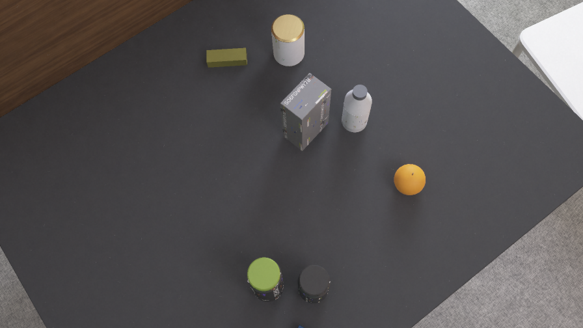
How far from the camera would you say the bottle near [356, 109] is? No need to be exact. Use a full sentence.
The z-distance from the camera to the bottle near [356, 109] is 1.2 metres.
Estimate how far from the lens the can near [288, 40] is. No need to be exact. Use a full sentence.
The camera's distance to the can near [288, 40] comes out to 1.2 metres.
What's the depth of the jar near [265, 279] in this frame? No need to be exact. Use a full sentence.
The estimated depth of the jar near [265, 279] from the camera is 1.0 metres.
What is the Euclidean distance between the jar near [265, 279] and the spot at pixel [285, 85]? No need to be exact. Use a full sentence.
Measured point to point, the jar near [265, 279] and the spot at pixel [285, 85] are 0.5 metres apart.
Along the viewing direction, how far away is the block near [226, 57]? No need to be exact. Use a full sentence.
The distance from the camera to the block near [226, 57] is 1.3 metres.
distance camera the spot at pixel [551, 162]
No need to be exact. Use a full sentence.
The spot at pixel [551, 162] lies at roughly 1.2 metres from the camera.
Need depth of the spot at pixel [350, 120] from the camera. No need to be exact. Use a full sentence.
From the lens, the spot at pixel [350, 120] is about 1.2 metres away.
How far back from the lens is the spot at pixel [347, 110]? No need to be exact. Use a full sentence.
The depth at the spot at pixel [347, 110] is 1.2 metres.
